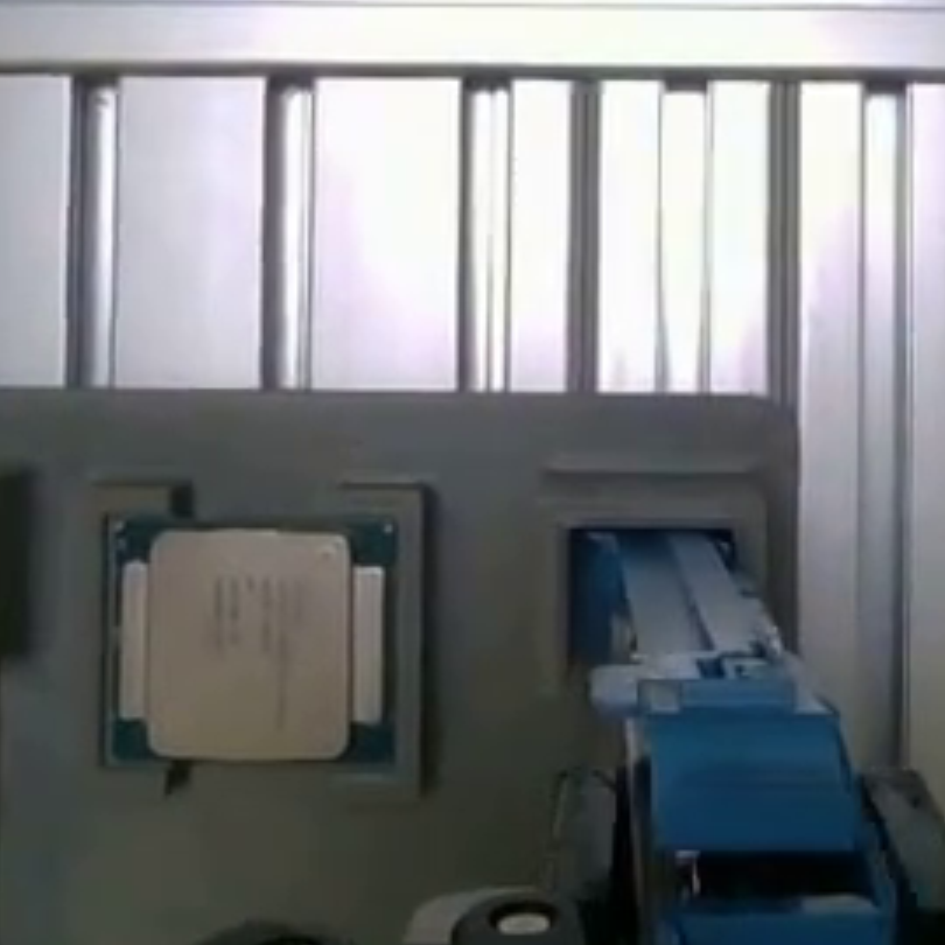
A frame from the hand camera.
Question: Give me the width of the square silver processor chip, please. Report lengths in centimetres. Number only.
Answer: 4.4

